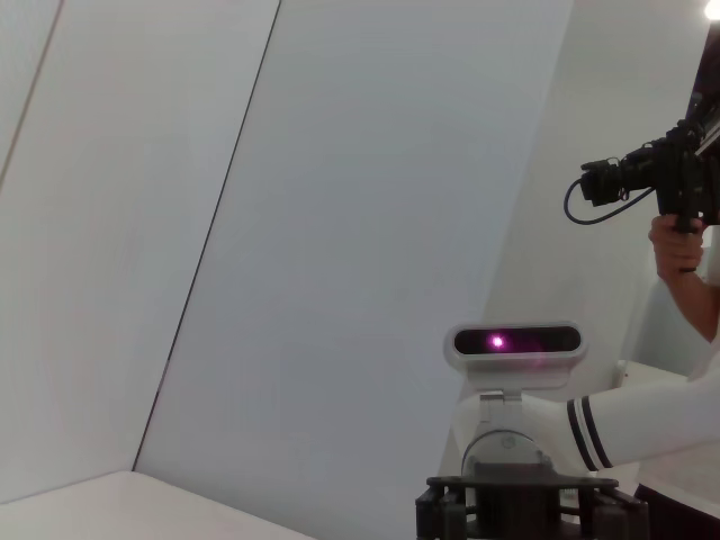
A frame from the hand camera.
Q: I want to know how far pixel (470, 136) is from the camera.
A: roughly 93.5 centimetres
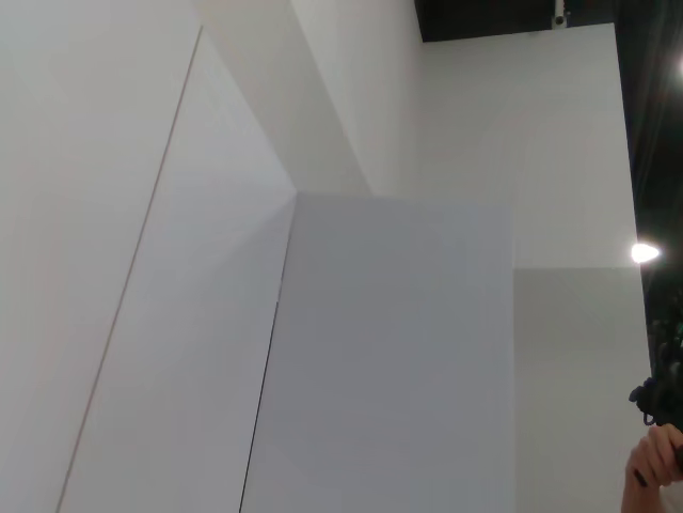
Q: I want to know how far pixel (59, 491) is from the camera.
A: roughly 58.9 centimetres
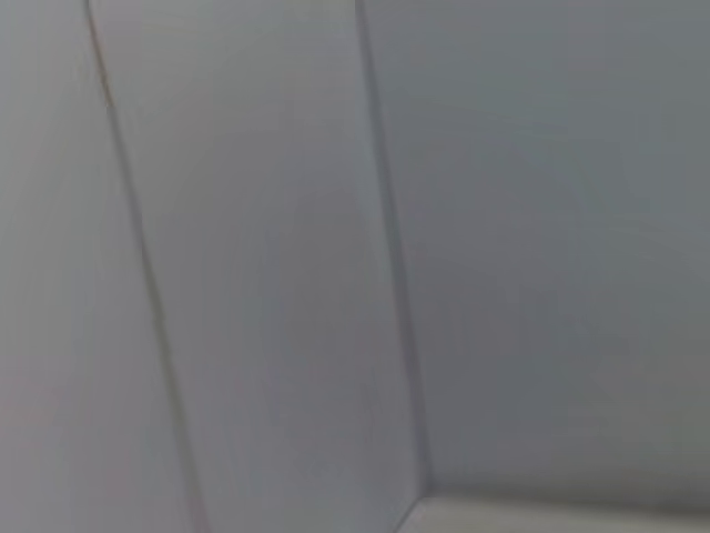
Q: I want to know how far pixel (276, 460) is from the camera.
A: roughly 58.1 centimetres
